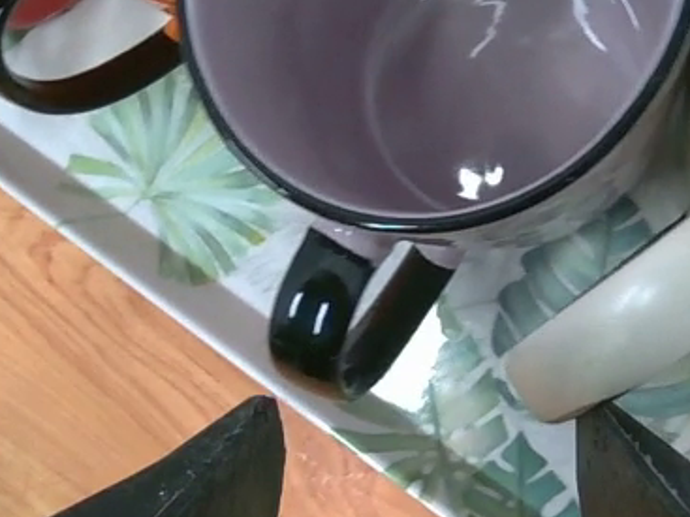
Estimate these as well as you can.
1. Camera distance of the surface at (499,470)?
21.0 centimeters
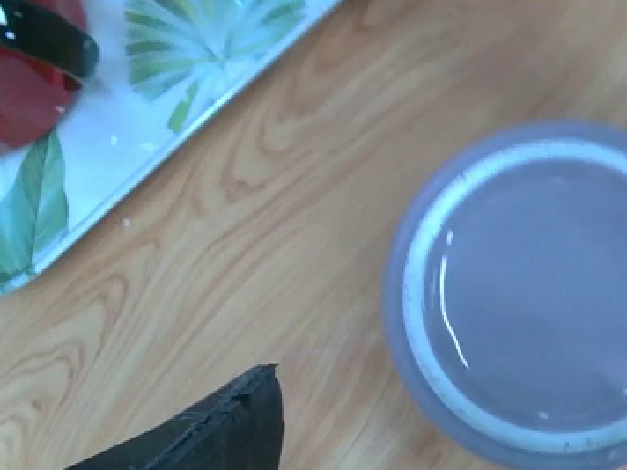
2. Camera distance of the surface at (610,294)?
16.0 centimeters
